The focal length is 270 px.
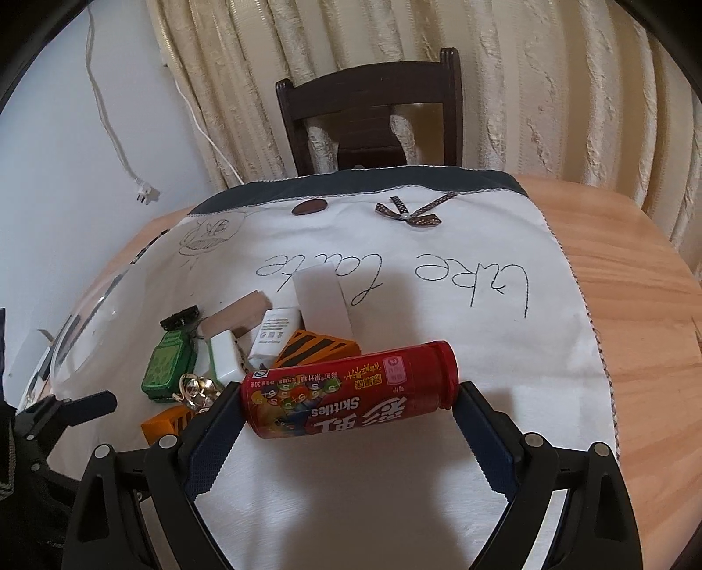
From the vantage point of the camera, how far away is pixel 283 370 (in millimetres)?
107

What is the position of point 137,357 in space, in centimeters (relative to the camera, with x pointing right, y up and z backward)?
(-22.3, -5.0, -21.2)

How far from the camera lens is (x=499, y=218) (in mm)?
242

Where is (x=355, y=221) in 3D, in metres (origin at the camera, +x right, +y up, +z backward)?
(0.003, 0.095, -0.284)

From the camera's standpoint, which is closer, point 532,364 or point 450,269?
point 532,364

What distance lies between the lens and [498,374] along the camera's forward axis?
138 mm

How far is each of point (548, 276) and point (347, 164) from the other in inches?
19.03

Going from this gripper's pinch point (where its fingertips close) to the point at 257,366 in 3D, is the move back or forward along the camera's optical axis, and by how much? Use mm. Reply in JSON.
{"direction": "forward", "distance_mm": 32}

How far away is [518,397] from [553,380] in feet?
0.091

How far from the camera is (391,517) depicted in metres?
0.100

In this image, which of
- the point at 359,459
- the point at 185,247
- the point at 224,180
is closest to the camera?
the point at 359,459

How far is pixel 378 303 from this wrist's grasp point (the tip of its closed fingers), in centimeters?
8.1

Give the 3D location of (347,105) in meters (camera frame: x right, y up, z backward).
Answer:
(-0.010, 0.411, -0.431)

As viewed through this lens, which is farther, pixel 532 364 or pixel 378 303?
pixel 378 303

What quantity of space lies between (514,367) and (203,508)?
8.11 inches

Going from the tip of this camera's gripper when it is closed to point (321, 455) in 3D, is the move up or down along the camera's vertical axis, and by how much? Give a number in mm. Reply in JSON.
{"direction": "down", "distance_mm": 42}

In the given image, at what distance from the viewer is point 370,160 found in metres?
0.498

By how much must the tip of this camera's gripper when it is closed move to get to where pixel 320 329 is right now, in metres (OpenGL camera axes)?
(-0.022, 0.023, -0.047)

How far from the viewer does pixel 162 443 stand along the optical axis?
0.200 feet

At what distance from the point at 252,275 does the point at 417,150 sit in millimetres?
466

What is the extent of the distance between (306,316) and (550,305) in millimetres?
178

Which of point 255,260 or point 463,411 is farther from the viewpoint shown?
point 255,260

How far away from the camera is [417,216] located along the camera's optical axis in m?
0.270

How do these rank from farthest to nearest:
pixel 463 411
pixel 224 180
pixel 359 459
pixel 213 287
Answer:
pixel 224 180
pixel 213 287
pixel 359 459
pixel 463 411

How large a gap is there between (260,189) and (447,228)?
0.349 m

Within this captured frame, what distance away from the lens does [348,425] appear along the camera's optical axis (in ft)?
0.331

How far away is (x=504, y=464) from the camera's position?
61mm
